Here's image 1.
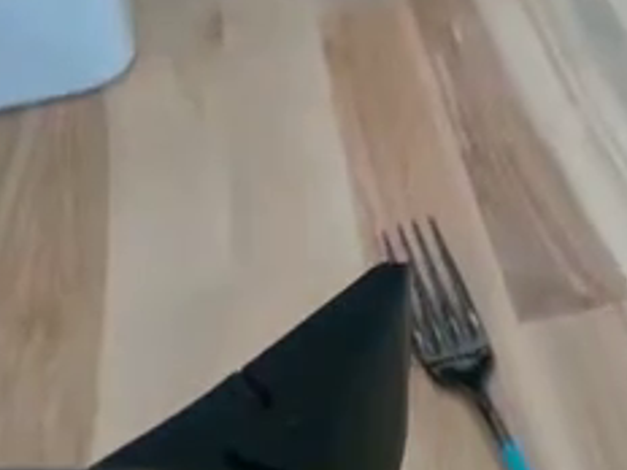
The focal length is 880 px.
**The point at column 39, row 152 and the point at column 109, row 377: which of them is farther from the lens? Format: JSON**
{"estimate": "point at column 39, row 152"}

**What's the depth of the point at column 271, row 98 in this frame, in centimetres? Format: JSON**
{"estimate_cm": 36.8}

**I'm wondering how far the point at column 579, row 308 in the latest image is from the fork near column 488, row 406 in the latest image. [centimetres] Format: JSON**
{"estimate_cm": 4.6}

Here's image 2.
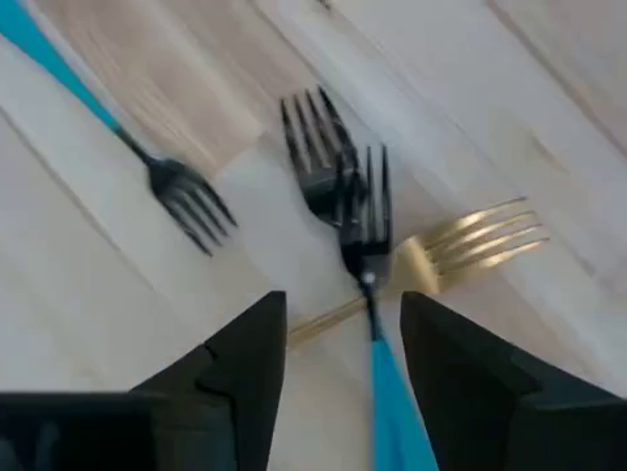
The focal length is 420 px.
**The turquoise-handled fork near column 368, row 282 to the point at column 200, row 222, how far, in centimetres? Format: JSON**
{"estimate_cm": 7.9}

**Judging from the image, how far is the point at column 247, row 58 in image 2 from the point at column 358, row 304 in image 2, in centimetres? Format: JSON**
{"estimate_cm": 12.2}

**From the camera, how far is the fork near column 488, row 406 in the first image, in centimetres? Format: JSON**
{"estimate_cm": 25.4}

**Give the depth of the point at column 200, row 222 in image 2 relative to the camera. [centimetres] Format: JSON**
{"estimate_cm": 19.0}

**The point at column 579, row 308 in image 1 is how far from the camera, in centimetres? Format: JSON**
{"estimate_cm": 27.2}

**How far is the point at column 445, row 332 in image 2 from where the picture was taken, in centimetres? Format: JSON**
{"estimate_cm": 8.0}

